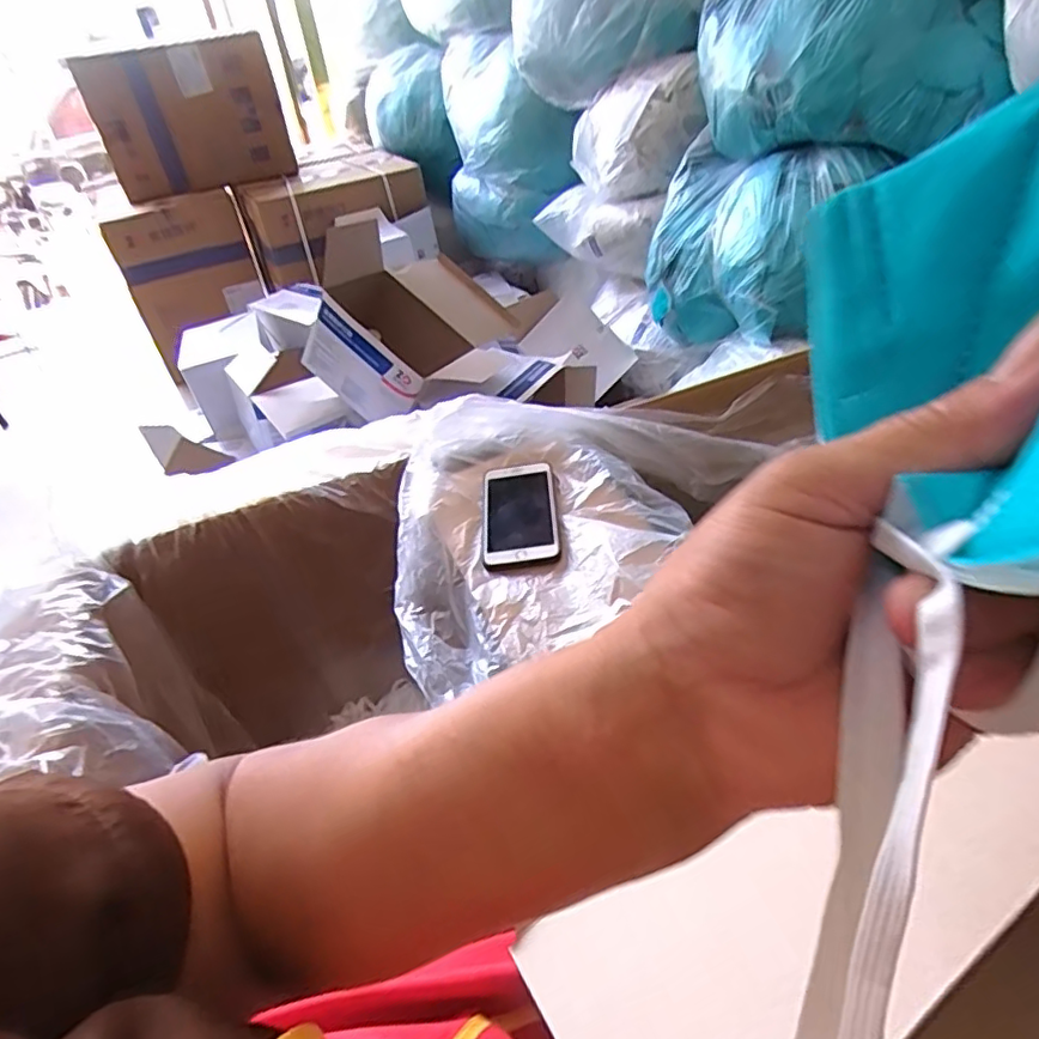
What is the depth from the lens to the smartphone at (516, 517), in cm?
72.9
